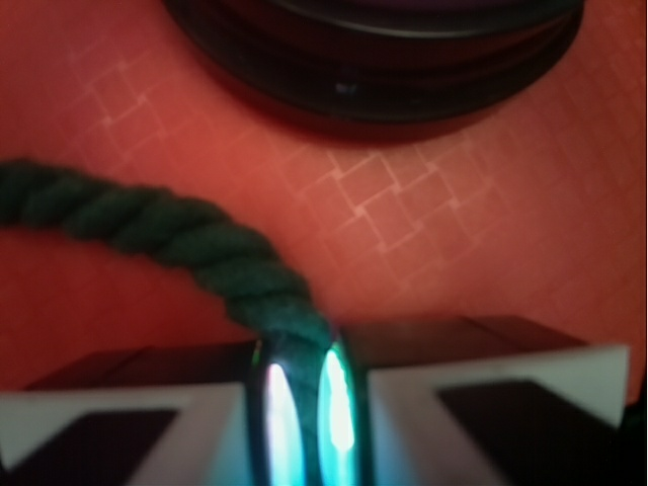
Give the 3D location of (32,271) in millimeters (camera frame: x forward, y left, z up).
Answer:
(54, 47, -4)

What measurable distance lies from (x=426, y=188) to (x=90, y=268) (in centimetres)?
5.7

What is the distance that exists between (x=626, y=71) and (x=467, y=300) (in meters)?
0.05

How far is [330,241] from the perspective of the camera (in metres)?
0.05

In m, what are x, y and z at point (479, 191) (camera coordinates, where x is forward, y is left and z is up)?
(0.054, -0.028, 0.009)

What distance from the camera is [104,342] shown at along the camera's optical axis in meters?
0.05

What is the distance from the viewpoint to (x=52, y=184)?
2.05 inches

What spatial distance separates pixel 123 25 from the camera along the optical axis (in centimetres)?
5.4

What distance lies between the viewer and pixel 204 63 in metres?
0.05

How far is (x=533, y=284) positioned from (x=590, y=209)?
0.055 feet

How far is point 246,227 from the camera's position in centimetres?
5.4

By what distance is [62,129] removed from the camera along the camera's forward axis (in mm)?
54

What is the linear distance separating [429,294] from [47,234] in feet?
0.21

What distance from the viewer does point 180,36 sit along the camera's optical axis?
0.05m

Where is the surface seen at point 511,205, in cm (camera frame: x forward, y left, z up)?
(5.4, -3.4, 0.7)

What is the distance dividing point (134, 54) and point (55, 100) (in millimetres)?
16

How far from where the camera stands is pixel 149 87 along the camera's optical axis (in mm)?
54
